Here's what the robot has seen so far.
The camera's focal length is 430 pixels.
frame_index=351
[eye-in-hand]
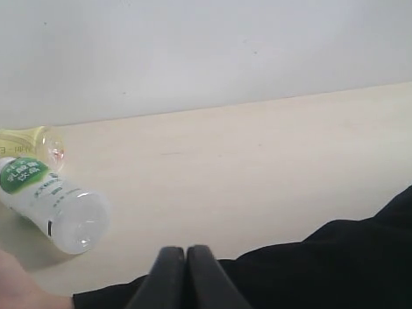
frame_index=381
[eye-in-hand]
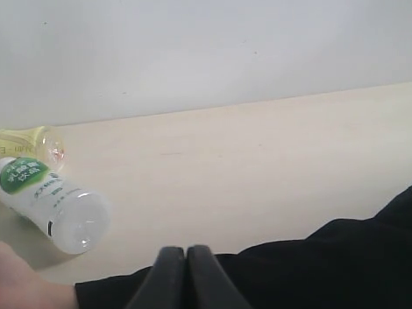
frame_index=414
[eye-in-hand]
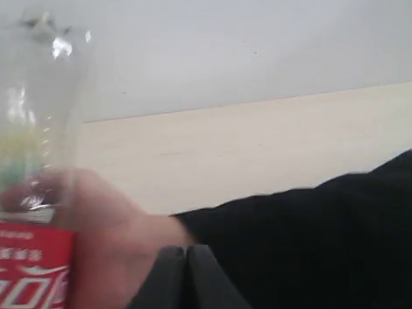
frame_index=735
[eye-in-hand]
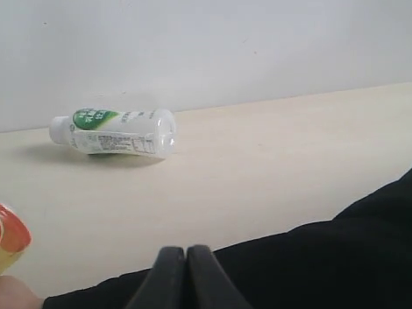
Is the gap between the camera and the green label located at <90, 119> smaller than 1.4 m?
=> Yep
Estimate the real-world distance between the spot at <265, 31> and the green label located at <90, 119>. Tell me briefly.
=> About 0.280 m, straight-line.
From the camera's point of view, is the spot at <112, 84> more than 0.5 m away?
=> Yep
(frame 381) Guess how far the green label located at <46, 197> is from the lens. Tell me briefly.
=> Maybe 0.389 m.
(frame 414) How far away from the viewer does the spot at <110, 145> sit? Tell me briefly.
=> 0.622 m from the camera.
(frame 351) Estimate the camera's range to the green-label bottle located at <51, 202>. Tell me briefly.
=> 0.383 m.
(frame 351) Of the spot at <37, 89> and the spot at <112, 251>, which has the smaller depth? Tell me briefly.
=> The spot at <112, 251> sits closer.
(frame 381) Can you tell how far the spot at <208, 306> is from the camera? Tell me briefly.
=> 0.085 m from the camera.
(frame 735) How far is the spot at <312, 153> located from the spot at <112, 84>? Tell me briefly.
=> The distance is about 0.324 m.
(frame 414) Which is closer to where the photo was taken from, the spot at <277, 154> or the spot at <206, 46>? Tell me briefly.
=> That would be the spot at <277, 154>.
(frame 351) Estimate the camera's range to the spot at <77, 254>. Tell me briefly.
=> That's 0.422 m.
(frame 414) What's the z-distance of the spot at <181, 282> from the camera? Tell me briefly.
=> Its depth is about 0.096 m.
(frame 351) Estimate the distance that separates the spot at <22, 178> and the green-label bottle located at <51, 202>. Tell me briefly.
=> It comes to 0.057 m.
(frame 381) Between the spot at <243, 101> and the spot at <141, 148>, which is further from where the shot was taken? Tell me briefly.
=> The spot at <243, 101>, I'd say.
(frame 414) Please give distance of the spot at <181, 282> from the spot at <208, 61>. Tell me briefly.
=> I get 0.587 m.
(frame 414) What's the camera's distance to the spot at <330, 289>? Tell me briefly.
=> I'd estimate 0.188 m.
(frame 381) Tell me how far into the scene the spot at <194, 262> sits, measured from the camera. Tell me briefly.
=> Depth: 0.104 m.
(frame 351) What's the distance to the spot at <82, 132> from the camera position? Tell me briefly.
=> 0.668 m or so.
